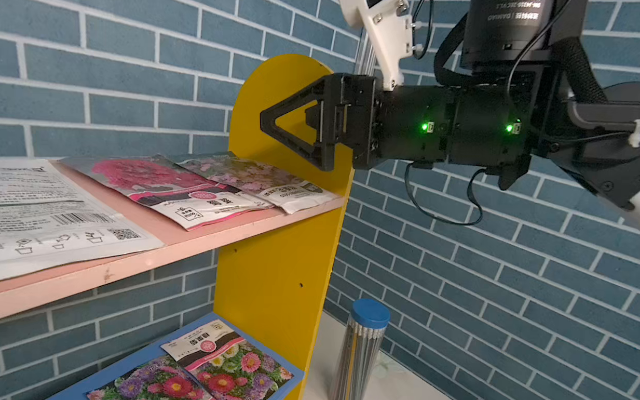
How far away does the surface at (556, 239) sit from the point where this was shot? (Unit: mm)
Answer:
647
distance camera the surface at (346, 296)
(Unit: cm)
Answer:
94.2
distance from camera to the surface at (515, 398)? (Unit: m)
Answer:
0.703
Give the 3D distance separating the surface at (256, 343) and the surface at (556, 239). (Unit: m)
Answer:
0.559
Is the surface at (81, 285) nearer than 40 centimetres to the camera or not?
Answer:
Yes
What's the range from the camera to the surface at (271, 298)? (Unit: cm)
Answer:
51.9
